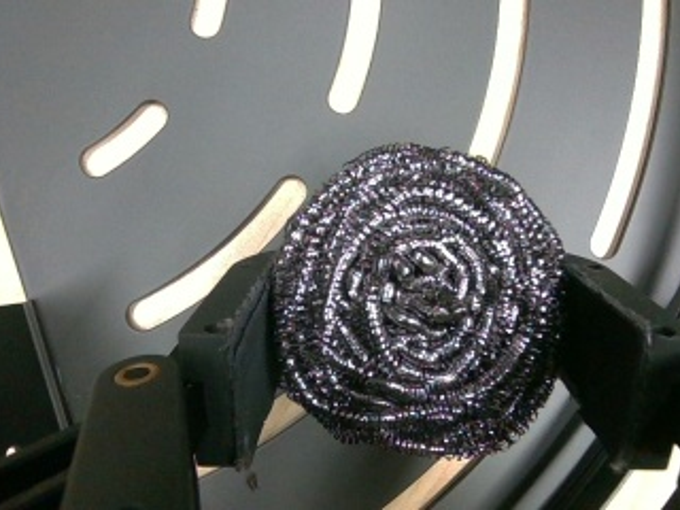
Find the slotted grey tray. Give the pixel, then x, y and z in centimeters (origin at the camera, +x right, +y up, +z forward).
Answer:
(83, 277), at (-6.6, -0.6, 12.3)

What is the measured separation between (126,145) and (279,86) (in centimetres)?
4.3

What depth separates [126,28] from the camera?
0.407 ft

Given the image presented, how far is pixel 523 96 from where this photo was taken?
123mm

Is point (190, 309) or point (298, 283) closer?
point (298, 283)

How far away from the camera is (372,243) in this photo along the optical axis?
72mm

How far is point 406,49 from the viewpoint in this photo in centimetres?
12.3

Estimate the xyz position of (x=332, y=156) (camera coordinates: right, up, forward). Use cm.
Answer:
(-0.2, 2.6, 12.3)

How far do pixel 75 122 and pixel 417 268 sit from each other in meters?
0.10

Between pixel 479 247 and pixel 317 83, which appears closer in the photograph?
pixel 479 247

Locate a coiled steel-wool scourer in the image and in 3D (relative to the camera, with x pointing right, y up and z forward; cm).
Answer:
[419, 304], at (1.2, -0.8, 6.9)

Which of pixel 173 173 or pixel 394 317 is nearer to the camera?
pixel 394 317

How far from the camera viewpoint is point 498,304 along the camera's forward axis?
7.0cm

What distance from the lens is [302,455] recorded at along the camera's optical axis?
0.401 ft

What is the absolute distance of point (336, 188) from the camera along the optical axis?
78 millimetres

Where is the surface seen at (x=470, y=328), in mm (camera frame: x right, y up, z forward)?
(20, -11, 69)

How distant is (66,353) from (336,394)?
0.287 feet

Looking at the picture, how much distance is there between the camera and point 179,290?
12.3 cm

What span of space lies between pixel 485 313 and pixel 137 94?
0.11 metres
